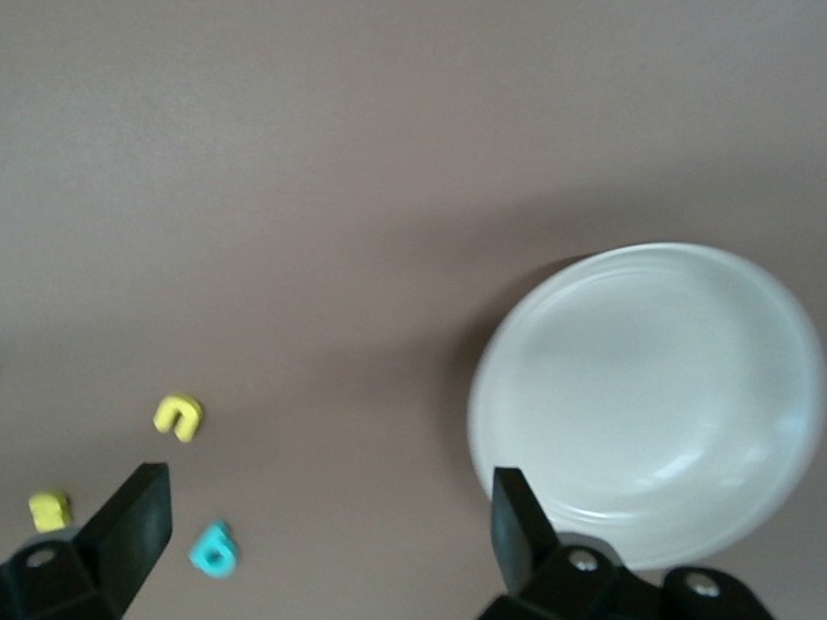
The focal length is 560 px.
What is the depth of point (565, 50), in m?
0.303
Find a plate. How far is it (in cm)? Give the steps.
Position in the image: (650, 384)
Edges: (583, 533), (726, 252)
Apparent size = √((726 - 583)² + (533 - 252)²) = 315 px
Actual size ≈ 18.9 cm
Distance = focal length × actual size / apparent size = 560 × 18.9 / 315 = 33.6 cm
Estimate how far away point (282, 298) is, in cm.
33.0
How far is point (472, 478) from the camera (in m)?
0.351
